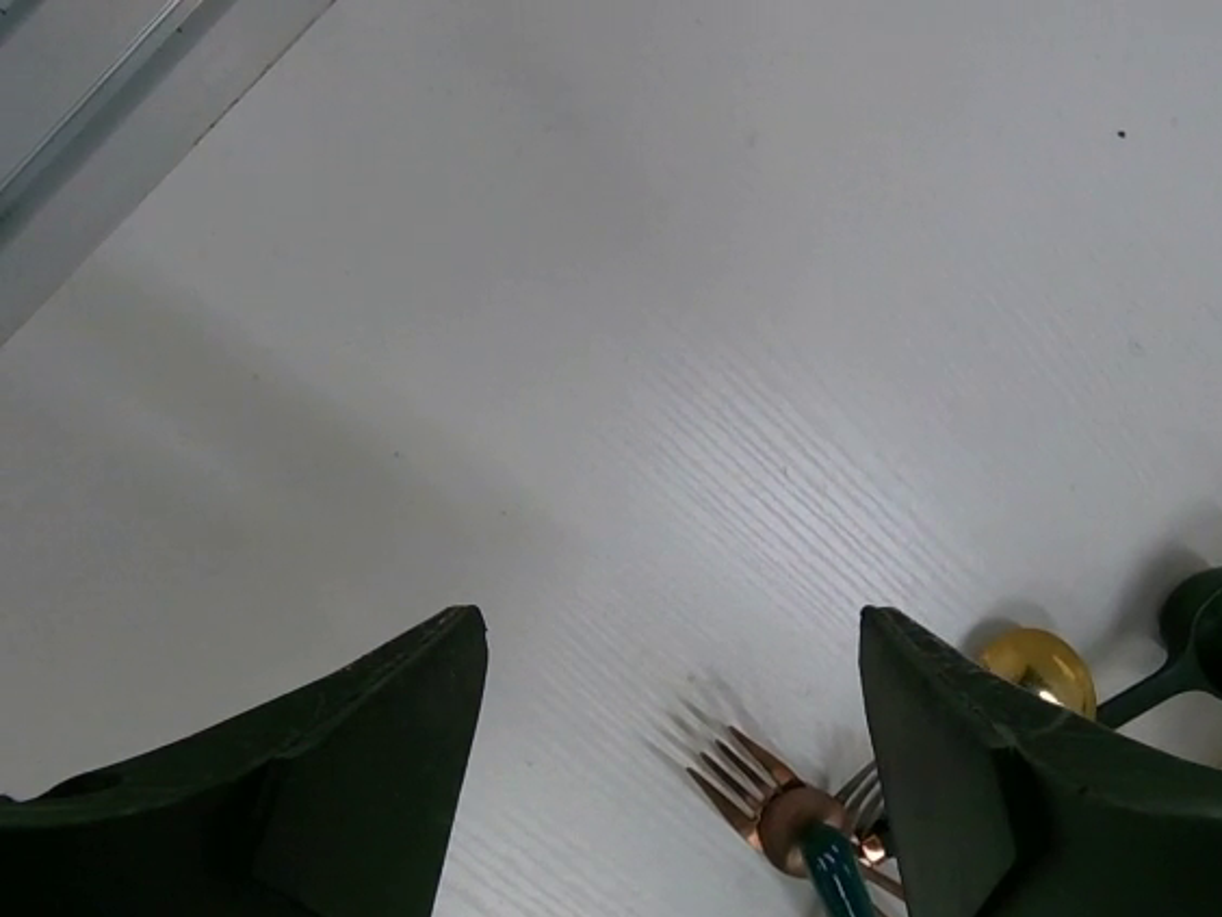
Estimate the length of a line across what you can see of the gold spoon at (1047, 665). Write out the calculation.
Actual size ≈ 3.8 cm
Edges: (994, 639), (1095, 690)
Apparent size = √((1095 - 994)² + (690 - 639)²) = 113 px
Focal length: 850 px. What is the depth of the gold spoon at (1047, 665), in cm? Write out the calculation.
Distance from the camera = focal length × actual size / apparent size = 850 × 3.8 / 113 = 28.6 cm
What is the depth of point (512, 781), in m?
0.26
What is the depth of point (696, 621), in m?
0.27
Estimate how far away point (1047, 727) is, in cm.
8.9
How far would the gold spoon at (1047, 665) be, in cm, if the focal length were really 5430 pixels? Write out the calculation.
Distance from the camera = focal length × actual size / apparent size = 5430 × 3.8 / 113 = 182.6 cm
